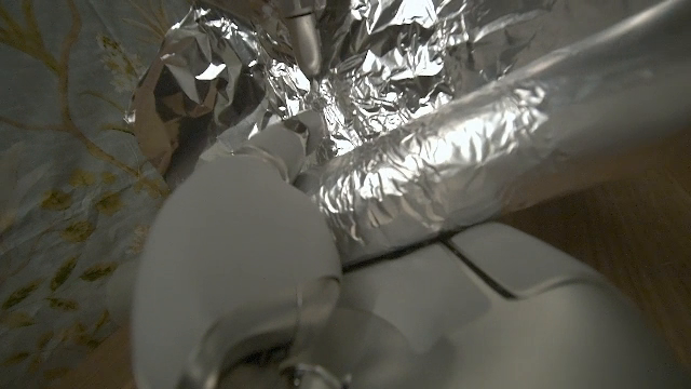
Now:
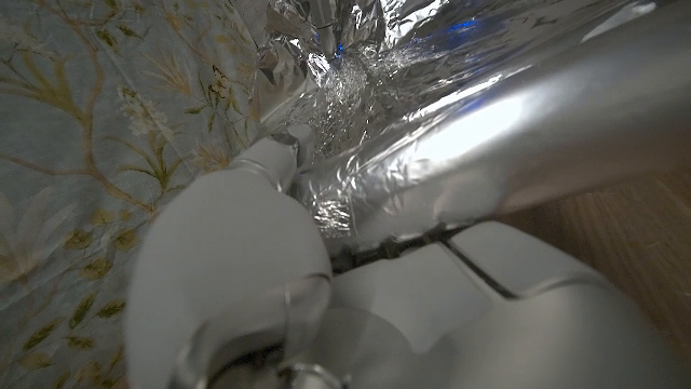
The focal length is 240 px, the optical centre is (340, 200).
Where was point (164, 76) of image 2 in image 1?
[151, 26]
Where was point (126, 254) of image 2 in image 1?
[110, 218]
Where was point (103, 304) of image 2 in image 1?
[85, 267]
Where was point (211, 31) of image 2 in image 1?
out of view
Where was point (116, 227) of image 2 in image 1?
[98, 190]
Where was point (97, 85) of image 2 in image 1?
[73, 31]
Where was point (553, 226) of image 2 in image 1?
[556, 227]
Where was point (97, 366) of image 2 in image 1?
[82, 327]
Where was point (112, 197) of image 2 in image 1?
[93, 157]
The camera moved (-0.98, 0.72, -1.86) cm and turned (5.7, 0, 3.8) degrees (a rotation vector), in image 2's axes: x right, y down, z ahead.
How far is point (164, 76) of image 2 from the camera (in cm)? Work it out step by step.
In image 1: (151, 26)
Lens distortion: small, but non-square pixels can throw off triangulation
Depth ≈ 49.9 cm
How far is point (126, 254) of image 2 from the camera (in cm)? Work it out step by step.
In image 1: (110, 218)
Lens distortion: small
Corrected for the turn = (110, 218) rotated by (-5.7, 0, -3.8) degrees = (109, 258)
Disparity in x = 109 - 126 = -17 px
Pixels from centre = 109 - 340 = -231 px
Depth = (focal length × move right - pixels from centre × move ahead) / disparity = (240 × (-0.98) - (-231) × (-1.86)) / (-17) = (-235.2 - 429.66) / (-17) = -664.86 / (-17) = 39.1 cm
